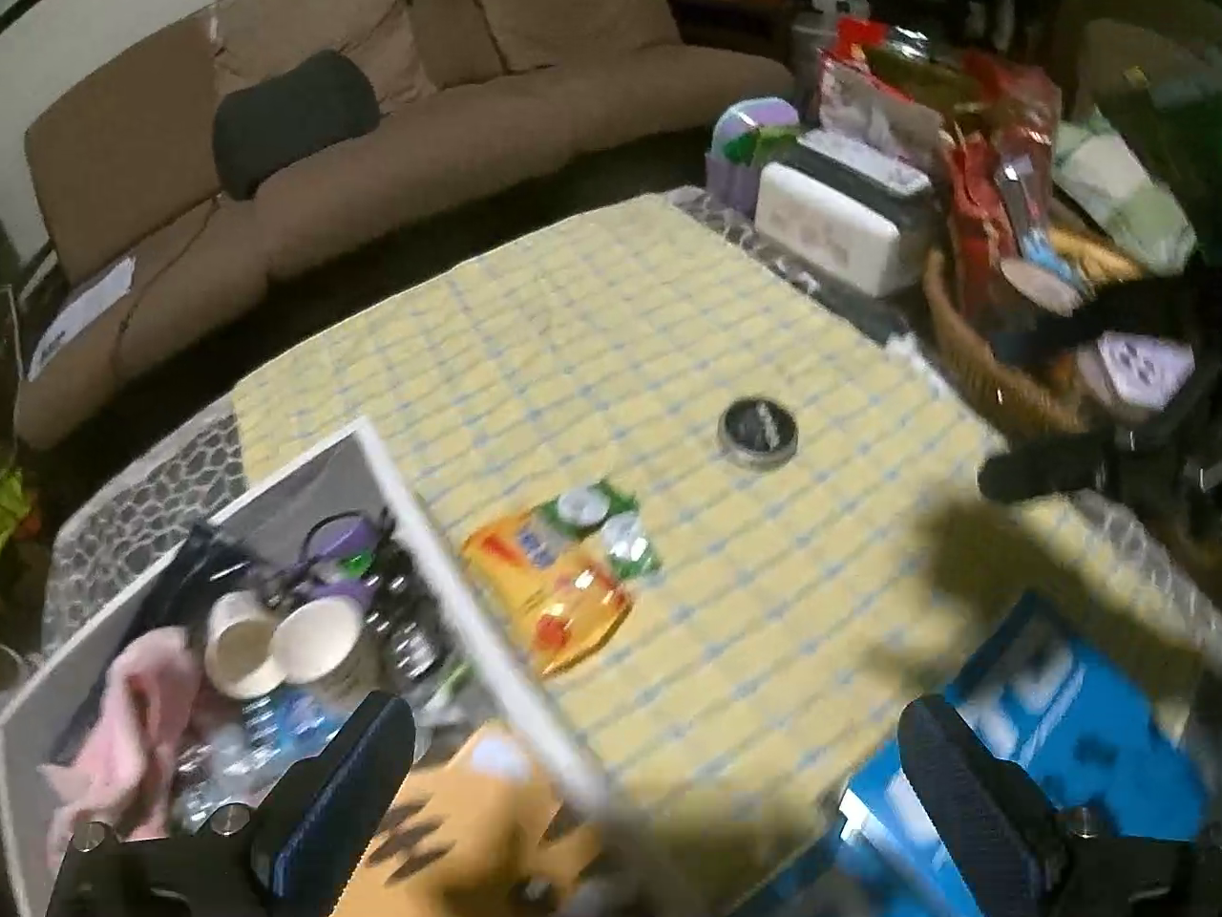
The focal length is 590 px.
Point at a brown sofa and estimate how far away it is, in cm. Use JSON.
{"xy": [368, 180], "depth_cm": 81.8}
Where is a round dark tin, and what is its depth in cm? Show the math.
Position in the image: (756, 430)
Edges: (719, 422), (798, 444)
Span in pixels = √((798 − 719)² + (444 − 422)²) = 82 px
Actual span ≈ 5.8 cm
Distance from the camera = focal length × actual span / span in pixels = 590 × 5.8 / 82 = 41.7 cm
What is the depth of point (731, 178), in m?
0.600
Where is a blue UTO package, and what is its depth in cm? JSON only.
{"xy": [957, 903], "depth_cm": 19.8}
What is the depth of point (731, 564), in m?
0.369
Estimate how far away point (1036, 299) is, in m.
0.359
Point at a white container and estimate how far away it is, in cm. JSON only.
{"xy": [837, 224], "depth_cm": 47.5}
